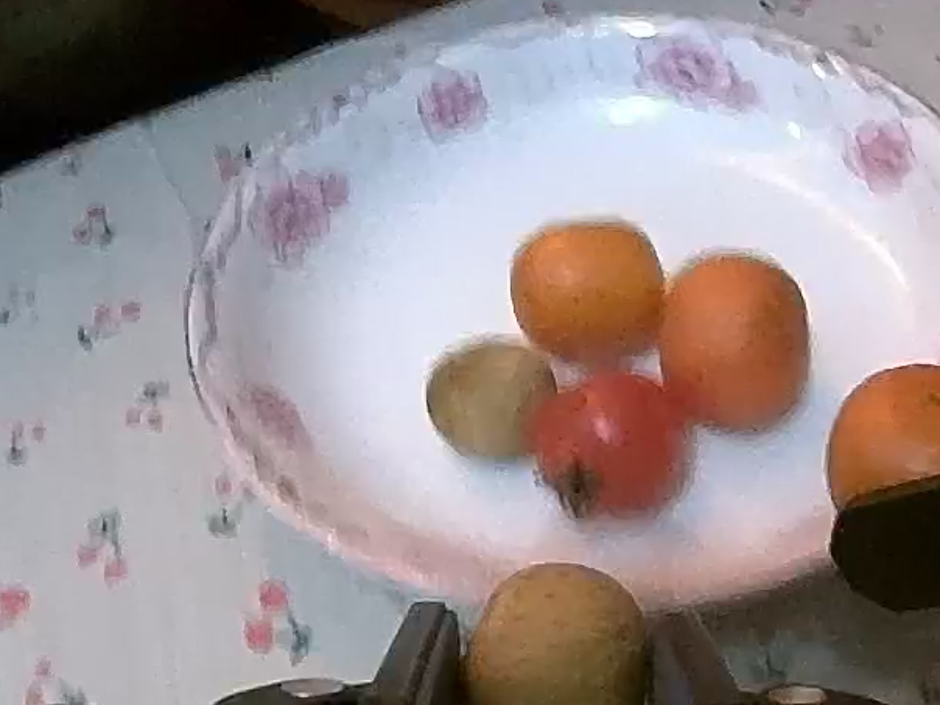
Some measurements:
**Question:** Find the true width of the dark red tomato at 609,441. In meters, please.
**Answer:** 0.03

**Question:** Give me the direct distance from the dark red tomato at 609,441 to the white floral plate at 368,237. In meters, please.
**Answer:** 0.09

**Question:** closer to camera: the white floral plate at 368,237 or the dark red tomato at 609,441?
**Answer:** dark red tomato

